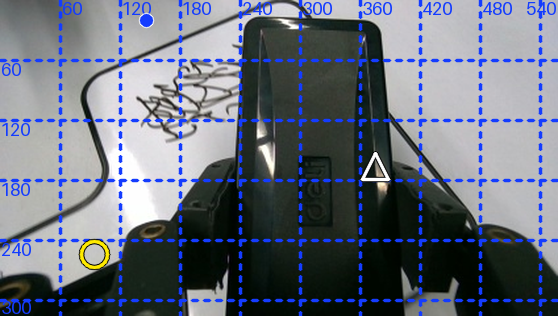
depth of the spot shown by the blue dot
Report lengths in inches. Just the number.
8.3
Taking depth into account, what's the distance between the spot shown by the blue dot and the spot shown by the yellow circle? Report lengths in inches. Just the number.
6.5
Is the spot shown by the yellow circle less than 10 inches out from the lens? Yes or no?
yes
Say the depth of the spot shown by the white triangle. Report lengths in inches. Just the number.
3.0
